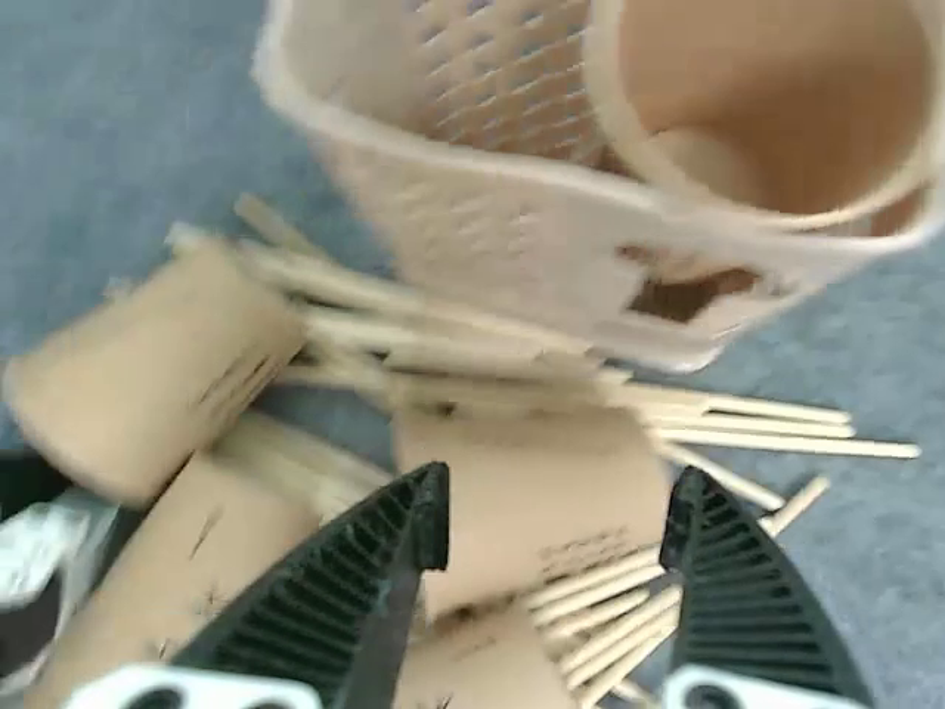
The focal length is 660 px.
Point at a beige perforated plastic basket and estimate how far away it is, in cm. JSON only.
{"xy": [445, 110], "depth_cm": 24.9}
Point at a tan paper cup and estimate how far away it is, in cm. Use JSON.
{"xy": [133, 387], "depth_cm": 22.5}
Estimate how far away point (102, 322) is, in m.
0.233
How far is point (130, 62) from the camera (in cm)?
32.9
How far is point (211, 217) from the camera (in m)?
0.310
